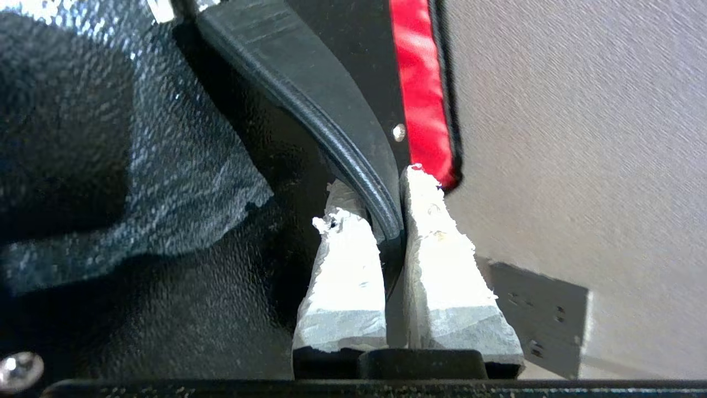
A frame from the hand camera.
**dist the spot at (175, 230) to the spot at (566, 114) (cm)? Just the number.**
24.4

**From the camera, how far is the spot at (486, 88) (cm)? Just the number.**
25.5

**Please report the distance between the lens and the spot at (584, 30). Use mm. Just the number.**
203

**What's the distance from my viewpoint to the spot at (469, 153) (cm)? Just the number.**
29.9

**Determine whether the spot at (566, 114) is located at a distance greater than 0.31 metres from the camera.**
no

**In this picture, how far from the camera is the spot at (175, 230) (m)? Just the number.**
0.111

